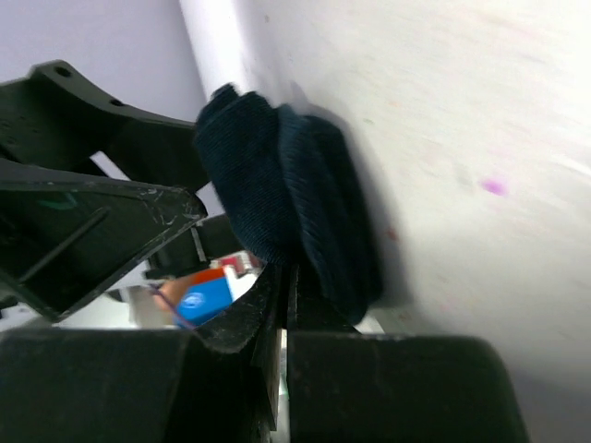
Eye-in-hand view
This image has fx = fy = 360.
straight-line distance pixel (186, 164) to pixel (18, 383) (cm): 17.6
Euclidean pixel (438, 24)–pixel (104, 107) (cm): 18.6
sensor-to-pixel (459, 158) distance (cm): 6.2
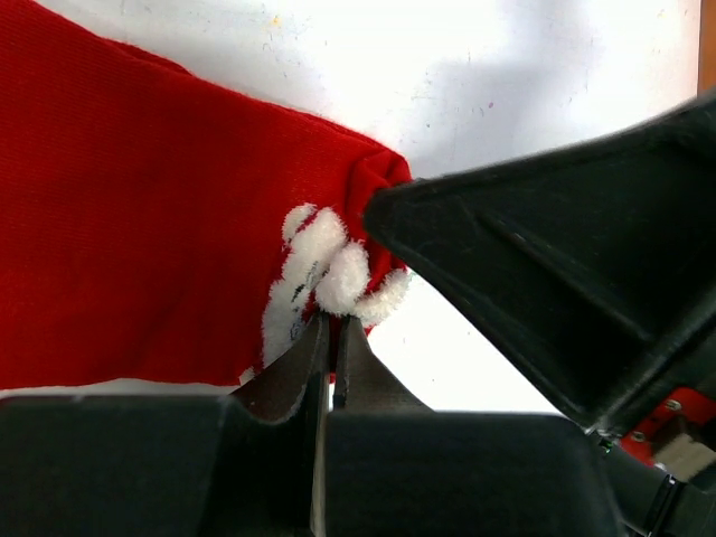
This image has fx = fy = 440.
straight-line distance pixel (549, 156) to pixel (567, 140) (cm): 17.1
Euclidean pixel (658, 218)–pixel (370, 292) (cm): 8.2
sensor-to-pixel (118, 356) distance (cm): 11.0
